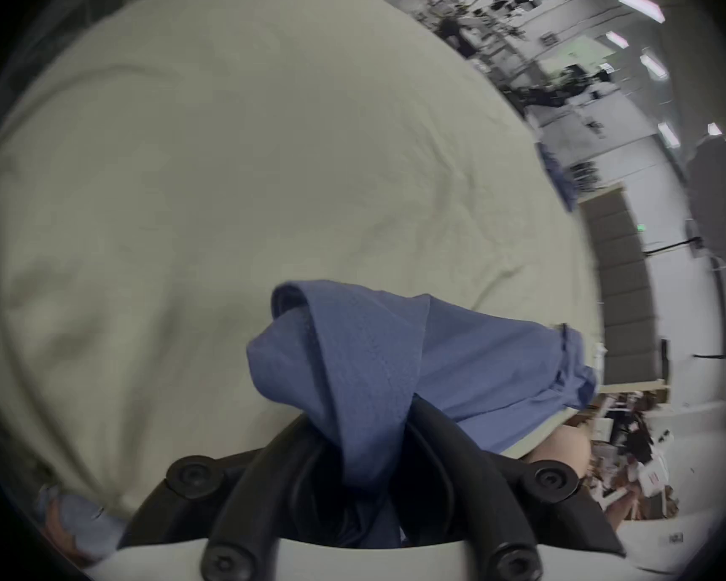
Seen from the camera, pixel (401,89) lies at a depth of 26.6 cm.
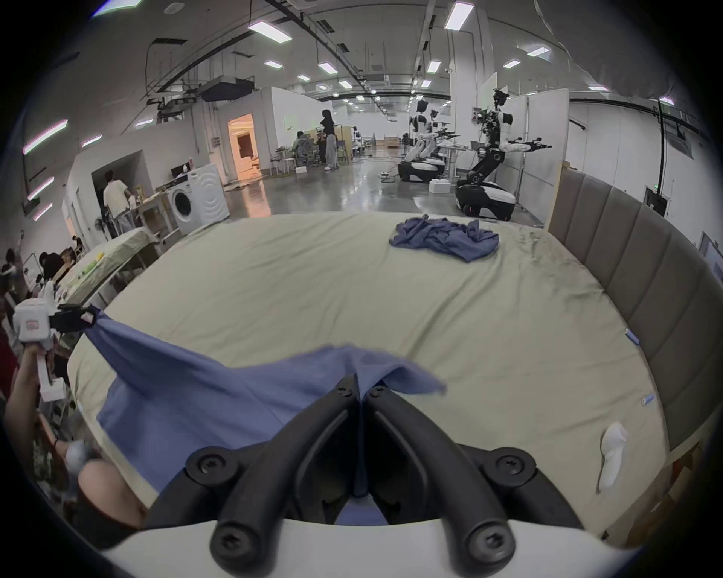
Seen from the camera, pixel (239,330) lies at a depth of 40.7 cm.
